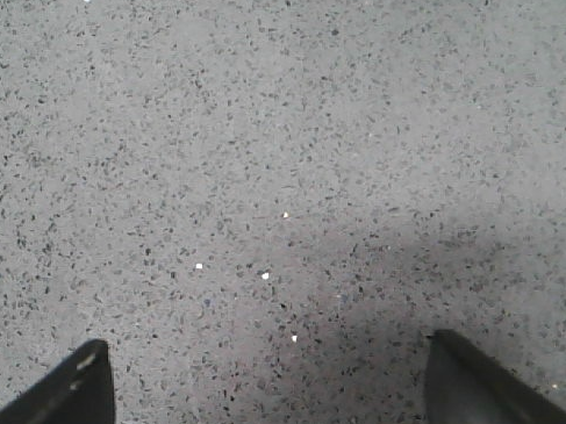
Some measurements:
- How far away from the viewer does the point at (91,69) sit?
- 0.26 m
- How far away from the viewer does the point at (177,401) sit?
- 0.22 m
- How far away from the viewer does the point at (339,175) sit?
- 0.25 m
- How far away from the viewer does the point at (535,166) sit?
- 0.26 m
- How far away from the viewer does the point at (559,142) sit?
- 0.26 m
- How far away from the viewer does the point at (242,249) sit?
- 0.24 m
